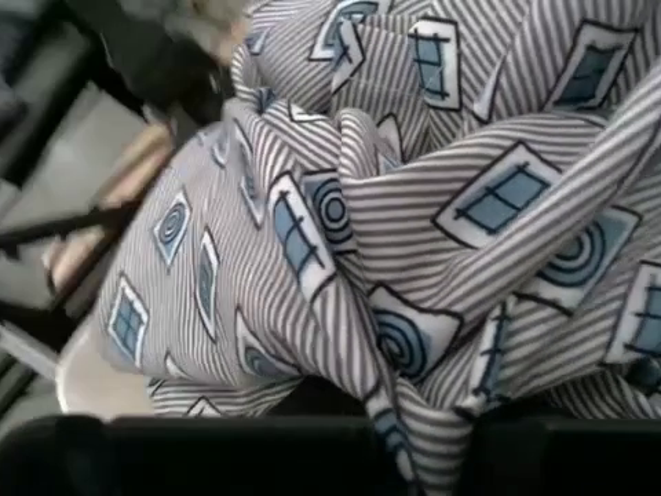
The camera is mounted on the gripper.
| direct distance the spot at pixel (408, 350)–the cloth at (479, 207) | 3 cm |
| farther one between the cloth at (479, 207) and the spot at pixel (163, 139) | The spot at pixel (163, 139) |
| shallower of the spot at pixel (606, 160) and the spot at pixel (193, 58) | The spot at pixel (606, 160) |
